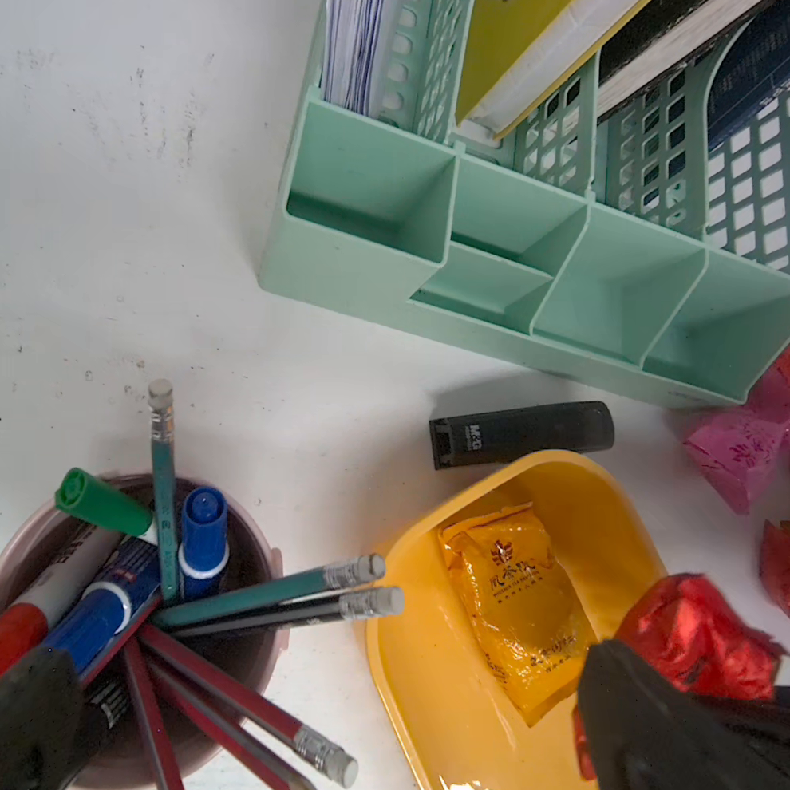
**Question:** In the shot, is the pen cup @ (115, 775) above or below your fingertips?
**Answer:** The pen cup @ (115, 775) appears below the fingertips in the shot.

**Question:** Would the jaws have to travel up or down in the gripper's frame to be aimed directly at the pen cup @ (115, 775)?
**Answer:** It's down in the gripper's frame.

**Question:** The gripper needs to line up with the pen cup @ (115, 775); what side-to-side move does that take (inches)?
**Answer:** Should be 2.7 in to the left.

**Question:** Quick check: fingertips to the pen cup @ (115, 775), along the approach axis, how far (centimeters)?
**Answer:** The pen cup @ (115, 775) is 3.3 cm ahead.

